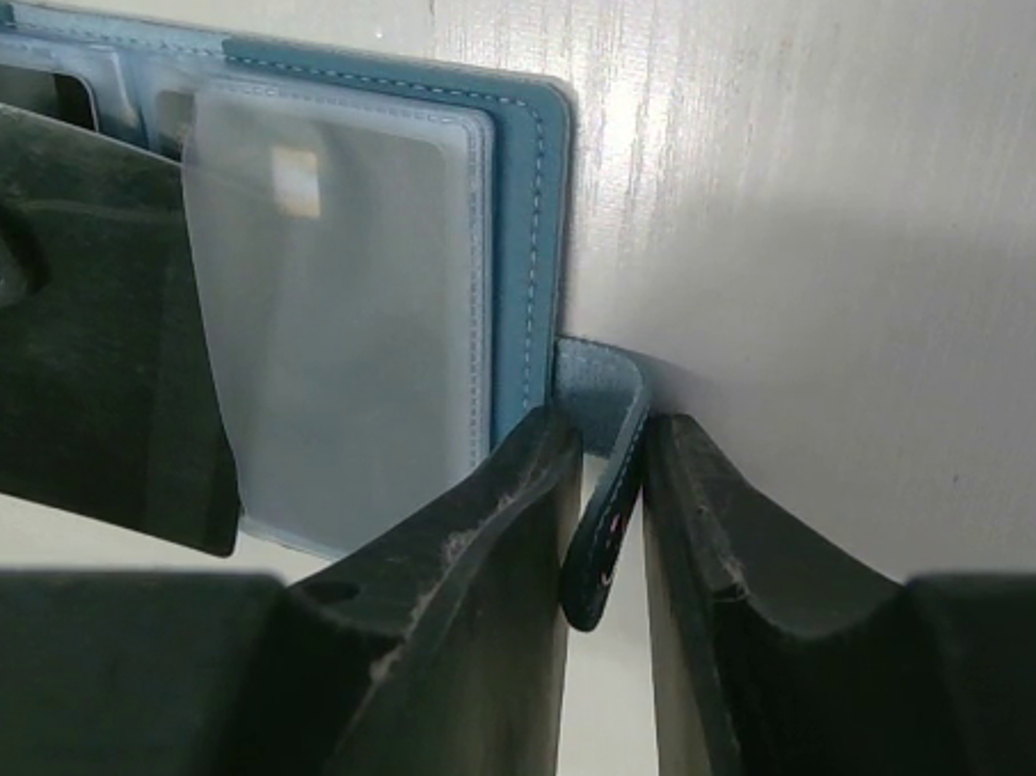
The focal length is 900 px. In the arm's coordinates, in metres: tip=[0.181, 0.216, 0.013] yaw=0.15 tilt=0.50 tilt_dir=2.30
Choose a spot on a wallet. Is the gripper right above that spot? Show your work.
Wallet: at (232, 280)
Where the gripper would land: (612, 426)
Gap right in the picture: about -0.066 m
Gap up in the picture: about 0.021 m
Picture right, in the arm's axes = (cos(yaw), sin(yaw)) = (cos(0.15), sin(0.15)) = (0.989, 0.149)
Picture up, in the arm's axes = (-sin(yaw), cos(yaw)) = (-0.149, 0.989)
Move = gap right * picture right + gap up * picture up = -0.066 * (0.989, 0.149) + 0.021 * (-0.149, 0.989) = (-0.068, 0.011) m
New position = tip + move = (0.181, 0.216) + (-0.068, 0.011) = (0.113, 0.227) m
Distance to move = sqrt((-0.068)^2 + 0.011^2) = 0.069 m
Lined up (within 0.02 m)? 0.069 >= 0.02, so no
